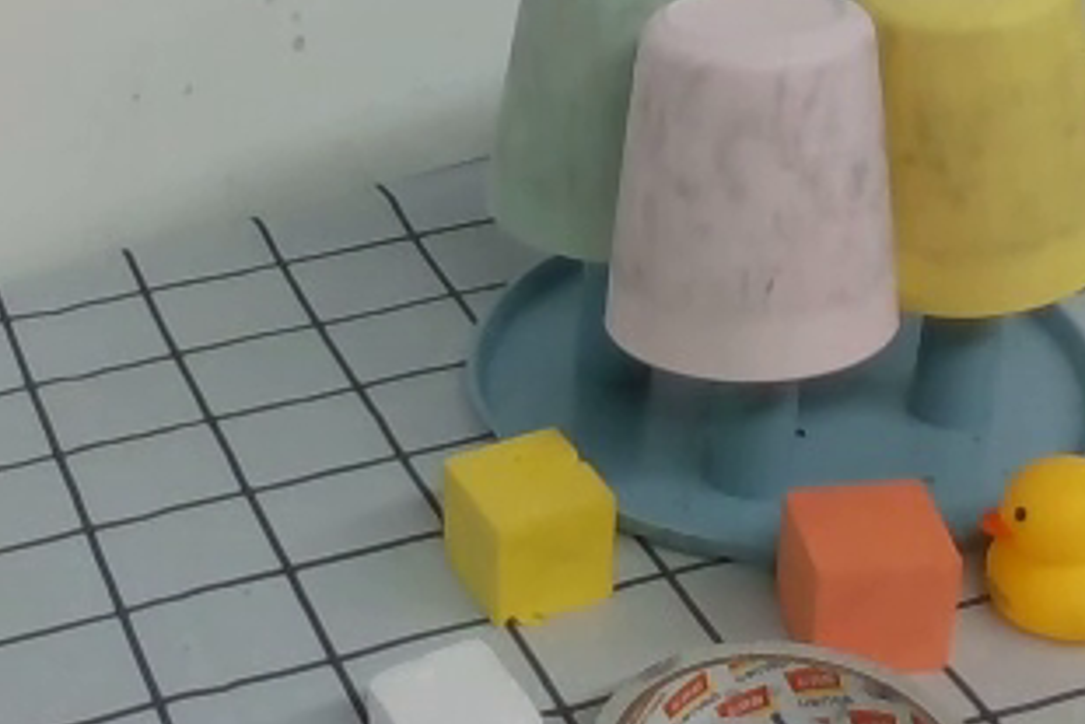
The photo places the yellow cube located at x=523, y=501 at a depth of 540 mm.
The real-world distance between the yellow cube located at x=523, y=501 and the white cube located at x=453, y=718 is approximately 74 mm.
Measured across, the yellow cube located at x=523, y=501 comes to 45 mm.
